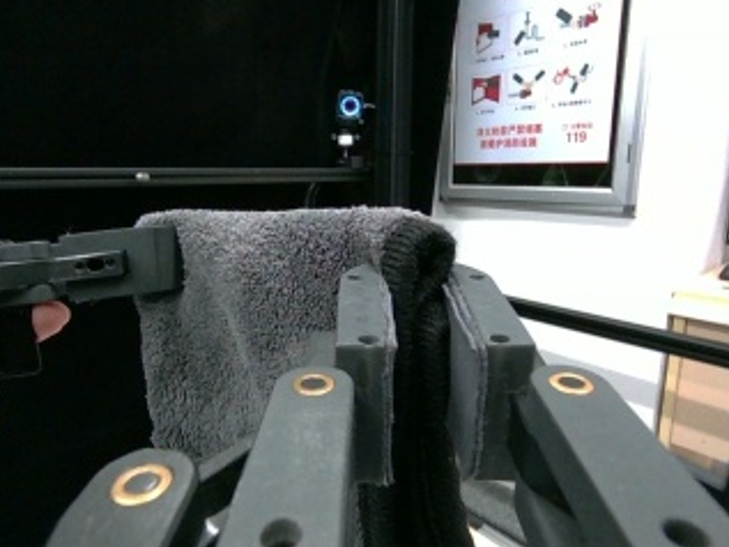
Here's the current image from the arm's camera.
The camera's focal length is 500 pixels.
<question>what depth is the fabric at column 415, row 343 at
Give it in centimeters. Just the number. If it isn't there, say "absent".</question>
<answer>9.6</answer>
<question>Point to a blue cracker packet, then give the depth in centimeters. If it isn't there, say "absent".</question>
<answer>absent</answer>
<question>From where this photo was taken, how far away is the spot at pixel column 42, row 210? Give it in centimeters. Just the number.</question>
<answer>101.4</answer>
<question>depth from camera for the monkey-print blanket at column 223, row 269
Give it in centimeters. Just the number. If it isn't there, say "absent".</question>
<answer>absent</answer>
